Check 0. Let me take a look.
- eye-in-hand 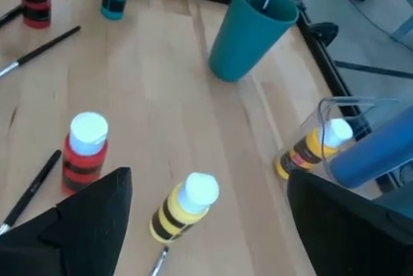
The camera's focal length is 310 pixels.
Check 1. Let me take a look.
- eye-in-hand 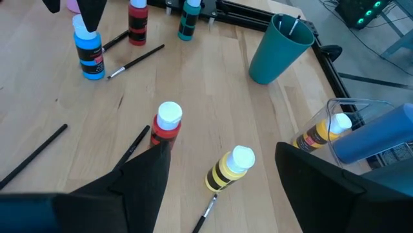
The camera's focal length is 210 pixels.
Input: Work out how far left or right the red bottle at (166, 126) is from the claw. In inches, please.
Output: Should be 2.1 in to the left.
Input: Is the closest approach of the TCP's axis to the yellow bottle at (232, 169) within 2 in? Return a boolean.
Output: false
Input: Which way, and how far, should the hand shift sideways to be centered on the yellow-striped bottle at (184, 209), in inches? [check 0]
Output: 0.4 in to the left, more or less.
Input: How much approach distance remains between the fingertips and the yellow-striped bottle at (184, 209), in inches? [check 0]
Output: Estimated 4.3 in.
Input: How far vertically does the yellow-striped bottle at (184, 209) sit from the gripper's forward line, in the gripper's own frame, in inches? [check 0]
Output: Offset is 3.4 in down.
